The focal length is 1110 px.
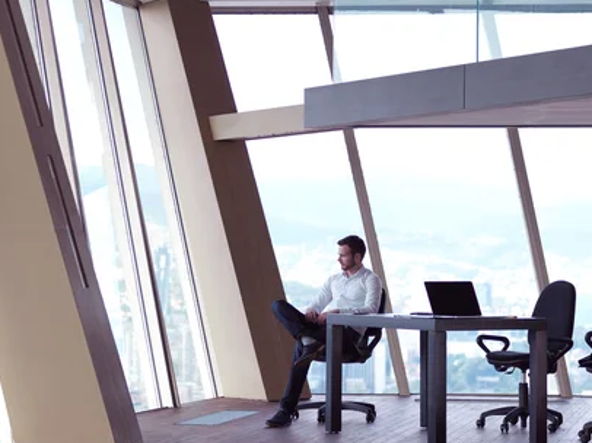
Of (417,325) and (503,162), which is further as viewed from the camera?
(503,162)

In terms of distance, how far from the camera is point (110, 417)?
6.35 metres

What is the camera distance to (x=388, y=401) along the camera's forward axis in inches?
385

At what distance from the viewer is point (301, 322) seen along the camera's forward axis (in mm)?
7788

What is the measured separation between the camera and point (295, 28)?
10495 mm

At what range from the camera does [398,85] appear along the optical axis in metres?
8.50

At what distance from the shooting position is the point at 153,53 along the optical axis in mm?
10047

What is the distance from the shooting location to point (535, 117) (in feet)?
28.7

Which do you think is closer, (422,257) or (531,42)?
(531,42)

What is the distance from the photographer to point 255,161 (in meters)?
10.5

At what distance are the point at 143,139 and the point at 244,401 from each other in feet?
8.15

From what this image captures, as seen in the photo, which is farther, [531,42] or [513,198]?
[513,198]

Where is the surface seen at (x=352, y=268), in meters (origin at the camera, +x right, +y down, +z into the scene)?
(0.40, 0.34, 7.91)

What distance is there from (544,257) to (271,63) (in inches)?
122

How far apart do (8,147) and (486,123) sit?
4.30 m

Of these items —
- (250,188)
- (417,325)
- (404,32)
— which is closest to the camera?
(417,325)

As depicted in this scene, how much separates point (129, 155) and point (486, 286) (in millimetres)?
3530

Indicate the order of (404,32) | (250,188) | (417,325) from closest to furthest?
(417,325) → (404,32) → (250,188)

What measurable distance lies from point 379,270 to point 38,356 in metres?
4.52

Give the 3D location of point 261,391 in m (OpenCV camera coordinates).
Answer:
(-0.31, 1.52, 9.89)

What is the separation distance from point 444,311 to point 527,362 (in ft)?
2.24

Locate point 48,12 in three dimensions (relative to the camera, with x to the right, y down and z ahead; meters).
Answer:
(-1.86, -1.58, 8.35)

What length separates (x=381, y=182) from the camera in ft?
34.0
